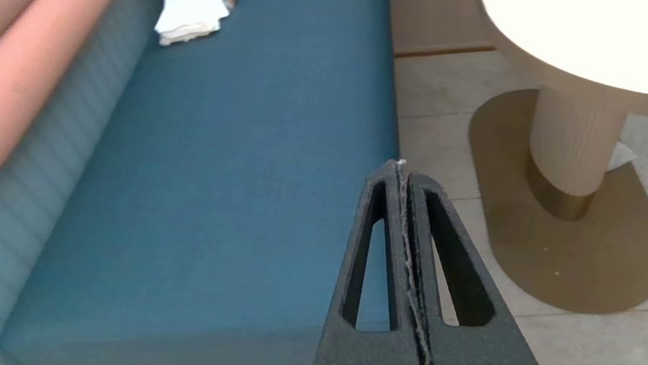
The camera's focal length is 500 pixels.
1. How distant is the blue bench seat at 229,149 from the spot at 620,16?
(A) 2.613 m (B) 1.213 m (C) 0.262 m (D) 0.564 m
D
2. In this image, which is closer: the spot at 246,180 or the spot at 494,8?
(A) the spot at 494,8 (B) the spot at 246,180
A
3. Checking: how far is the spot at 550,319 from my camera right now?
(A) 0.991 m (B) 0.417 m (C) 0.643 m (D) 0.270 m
A
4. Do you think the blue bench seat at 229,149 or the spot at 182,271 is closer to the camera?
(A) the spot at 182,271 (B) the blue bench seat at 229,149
A
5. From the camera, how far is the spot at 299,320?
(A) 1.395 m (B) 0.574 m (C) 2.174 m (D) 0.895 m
B
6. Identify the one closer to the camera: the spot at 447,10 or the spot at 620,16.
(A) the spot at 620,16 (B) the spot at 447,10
A
